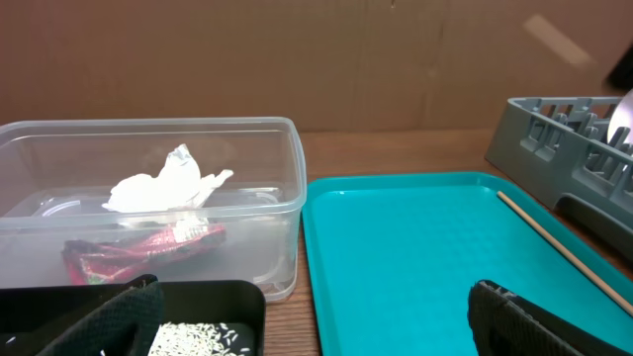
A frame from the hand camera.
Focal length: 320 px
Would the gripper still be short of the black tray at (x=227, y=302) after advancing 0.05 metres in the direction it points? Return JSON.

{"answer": true}

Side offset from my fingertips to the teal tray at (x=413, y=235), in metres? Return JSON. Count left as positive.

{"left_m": -0.112}

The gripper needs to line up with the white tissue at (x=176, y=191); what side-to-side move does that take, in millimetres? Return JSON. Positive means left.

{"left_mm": 151}

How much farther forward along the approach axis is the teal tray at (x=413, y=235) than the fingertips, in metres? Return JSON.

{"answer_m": 0.236}

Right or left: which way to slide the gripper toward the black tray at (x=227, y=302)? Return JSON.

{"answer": "left"}

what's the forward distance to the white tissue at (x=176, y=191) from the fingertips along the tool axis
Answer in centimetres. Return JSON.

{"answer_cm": 23.1}

